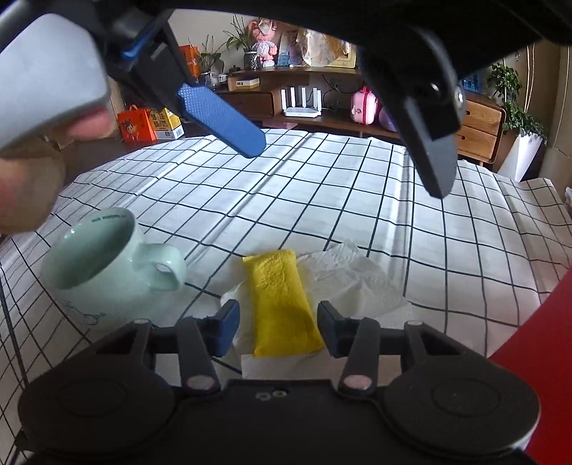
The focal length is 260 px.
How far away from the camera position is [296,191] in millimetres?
314

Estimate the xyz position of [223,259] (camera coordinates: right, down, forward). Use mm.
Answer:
(-53, 15, 240)

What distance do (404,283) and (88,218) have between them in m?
0.27

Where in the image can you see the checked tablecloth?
(322, 200)

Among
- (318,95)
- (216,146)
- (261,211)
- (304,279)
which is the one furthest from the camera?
(318,95)

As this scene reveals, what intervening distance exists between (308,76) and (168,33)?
1716mm

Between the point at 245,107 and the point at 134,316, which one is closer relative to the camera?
the point at 134,316

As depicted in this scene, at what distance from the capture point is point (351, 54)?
1310 millimetres

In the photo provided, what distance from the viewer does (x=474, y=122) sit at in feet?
3.38

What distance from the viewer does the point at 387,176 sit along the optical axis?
0.33 meters

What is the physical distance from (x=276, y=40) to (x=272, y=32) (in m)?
0.07

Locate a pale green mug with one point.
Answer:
[107, 261]

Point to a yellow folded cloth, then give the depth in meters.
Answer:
(282, 304), 0.180 meters

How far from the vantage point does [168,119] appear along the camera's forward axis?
1817 mm

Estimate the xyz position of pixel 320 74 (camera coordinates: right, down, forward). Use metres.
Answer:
(0.263, -1.111, 1.496)

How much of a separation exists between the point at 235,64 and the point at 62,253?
84.00 inches

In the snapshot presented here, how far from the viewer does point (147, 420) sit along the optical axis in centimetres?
4.1

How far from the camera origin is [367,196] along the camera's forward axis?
29.8cm

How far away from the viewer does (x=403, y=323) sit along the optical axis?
0.17 meters

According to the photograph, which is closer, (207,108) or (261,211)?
(207,108)

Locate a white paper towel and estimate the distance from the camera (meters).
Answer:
(358, 286), 0.200 meters
